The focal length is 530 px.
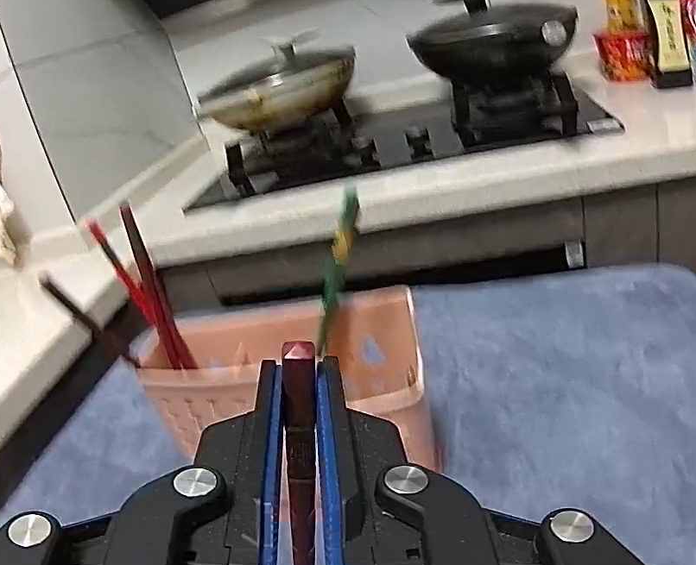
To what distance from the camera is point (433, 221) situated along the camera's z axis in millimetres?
752

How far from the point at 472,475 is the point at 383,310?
0.147 metres

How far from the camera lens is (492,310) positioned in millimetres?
551

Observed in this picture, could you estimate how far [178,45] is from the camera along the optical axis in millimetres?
1232

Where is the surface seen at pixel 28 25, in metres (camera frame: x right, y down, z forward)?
(-0.564, -0.454, 0.746)

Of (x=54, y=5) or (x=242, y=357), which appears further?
(x=54, y=5)

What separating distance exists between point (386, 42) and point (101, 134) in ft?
2.228

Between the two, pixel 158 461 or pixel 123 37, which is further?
pixel 123 37

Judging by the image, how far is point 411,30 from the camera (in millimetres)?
1144

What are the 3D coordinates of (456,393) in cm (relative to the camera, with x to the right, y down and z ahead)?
(9.6, 9.8, 45.9)

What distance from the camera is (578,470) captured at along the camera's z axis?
0.352m

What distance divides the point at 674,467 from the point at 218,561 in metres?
0.374

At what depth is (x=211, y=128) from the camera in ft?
4.410

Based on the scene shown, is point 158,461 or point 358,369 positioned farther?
point 158,461

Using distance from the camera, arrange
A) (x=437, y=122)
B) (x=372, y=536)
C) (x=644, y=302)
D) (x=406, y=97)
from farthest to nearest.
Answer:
(x=406, y=97) → (x=437, y=122) → (x=644, y=302) → (x=372, y=536)

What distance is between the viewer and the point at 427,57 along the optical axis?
871 millimetres

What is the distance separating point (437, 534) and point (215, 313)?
0.866m

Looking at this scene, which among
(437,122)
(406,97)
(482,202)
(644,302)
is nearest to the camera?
(644,302)

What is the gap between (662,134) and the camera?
2.245 feet

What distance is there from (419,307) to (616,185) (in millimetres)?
344

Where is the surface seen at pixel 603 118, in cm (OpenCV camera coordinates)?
(41.7, -25.6, 76.6)

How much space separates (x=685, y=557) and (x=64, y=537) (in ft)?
1.161

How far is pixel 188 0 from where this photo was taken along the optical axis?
3.569ft
